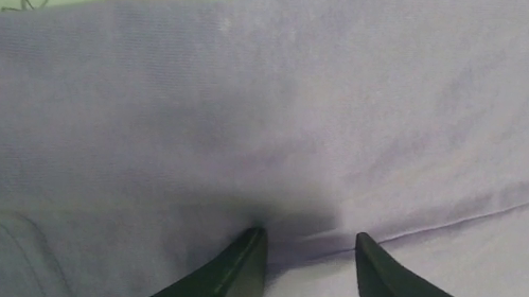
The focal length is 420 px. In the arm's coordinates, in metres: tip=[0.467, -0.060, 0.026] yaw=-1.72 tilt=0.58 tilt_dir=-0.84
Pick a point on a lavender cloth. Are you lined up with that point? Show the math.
Lavender cloth: at (322, 110)
Spot straight below the gripper: (298, 227)
Gap right in the image ≈ 0.009 m
Gap up in the image ≈ 0.044 m
Image right, in the arm's axes = (cos(yaw), sin(yaw)) = (cos(-1.72), sin(-1.72)) = (-0.149, -0.989)
Image up, in the arm's axes = (-sin(yaw), cos(yaw)) = (0.989, -0.149)
Move = gap right × image right + gap up × image up = 0.009 × (-0.149, -0.989) + 0.044 × (0.989, -0.149) = (0.042, -0.015) m
New position = tip + move = (0.467, -0.060) + (0.042, -0.015) = (0.509, -0.075) m
Distance to move = √(0.042² + (-0.015)²) = 0.045 m
Lined up (within 0.02 m)? 0.045 ≥ 0.02, so no
